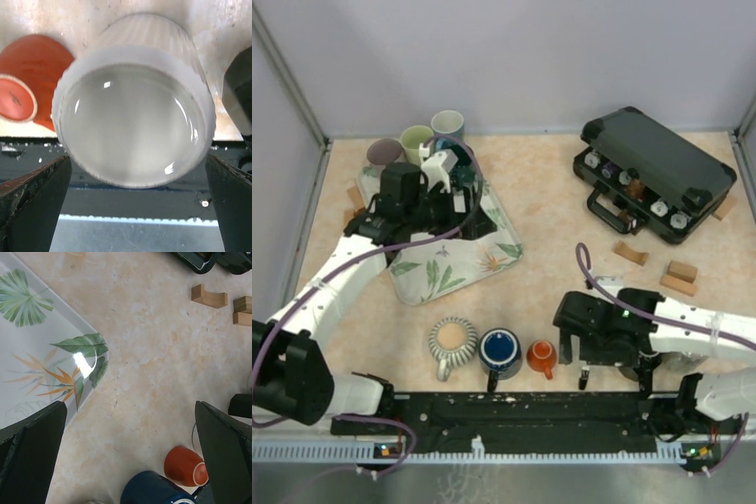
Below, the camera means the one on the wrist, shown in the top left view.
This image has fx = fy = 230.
The distance between the camera and the small orange cup near (21, 86) comes out to 6 inches.
The gap from the gripper tips to the upside-down white ribbed ceramic mug near (134, 126) is around 2 inches.
To line up with the small orange cup near (21, 86), the gripper must shift left.
